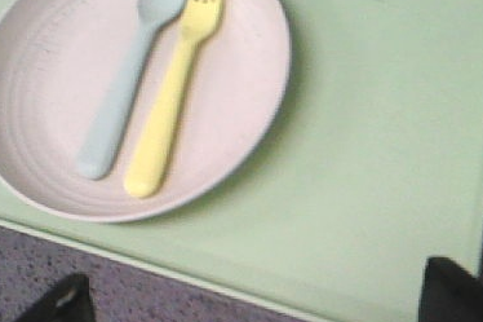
Question: For someone facing the lens head-on, which arm, left or right, could reach the green tray located at (367, 180) without crossing their body?
1) right
2) left
Answer: 2) left

Question: Which side of the plate located at (52, 57) would you tap to send it toward the middle of the picture, right or left?
1) left
2) right
Answer: 1) left

Question: Does the part of the green tray located at (367, 180) fall inside the left half of the frame?
1) yes
2) no
Answer: 2) no

